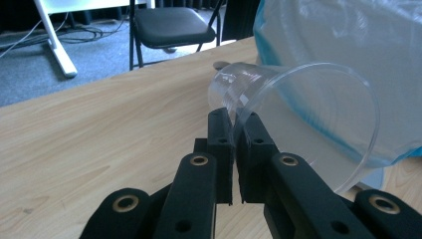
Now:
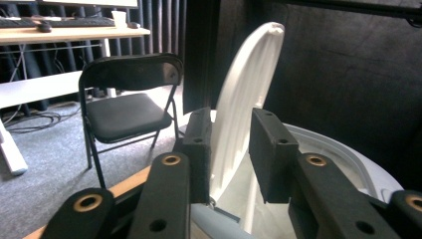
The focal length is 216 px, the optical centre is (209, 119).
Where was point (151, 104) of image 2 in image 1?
[195, 17]
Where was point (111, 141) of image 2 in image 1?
[157, 47]
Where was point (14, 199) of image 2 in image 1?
[69, 96]
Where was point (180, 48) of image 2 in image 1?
out of view
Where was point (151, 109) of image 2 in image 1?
[195, 22]
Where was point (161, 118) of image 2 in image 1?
[205, 31]
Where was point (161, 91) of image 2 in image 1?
[201, 16]
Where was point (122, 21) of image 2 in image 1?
out of view
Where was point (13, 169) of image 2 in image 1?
[66, 72]
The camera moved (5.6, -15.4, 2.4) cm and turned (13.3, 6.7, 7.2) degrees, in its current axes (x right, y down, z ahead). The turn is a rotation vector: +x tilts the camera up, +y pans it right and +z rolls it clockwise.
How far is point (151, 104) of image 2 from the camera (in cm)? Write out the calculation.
Match in image 1: (195, 17)
Lens distortion: small
With the camera's turn undone = (195, 17) rotated by (-13.3, -6.7, -7.2) degrees = (162, 76)
Parallax in y = 76 - 104 = -28 px
Pixels from centre = 76 - 119 = -43 px
Depth = (focal length * move down - pixels from centre * move ahead) / parallax = (216 * (-15.4) - (-43) * 2.4) / (-28) = (-3326.4 - (-103.2)) / (-28) = -3223.2 / (-28) = 115.1 cm
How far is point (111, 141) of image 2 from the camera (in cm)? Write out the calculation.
Match in image 1: (157, 47)
Lens distortion: small
With the camera's turn undone = (157, 47) rotated by (-13.3, -6.7, -7.2) degrees = (127, 106)
Parallax in y = 106 - 141 = -35 px
Pixels from centre = 106 - 119 = -13 px
Depth = (focal length * move down - pixels from centre * move ahead) / parallax = (216 * (-15.4) - (-13) * 2.4) / (-35) = (-3326.4 - (-31.2)) / (-35) = -3295.2 / (-35) = 94.1 cm
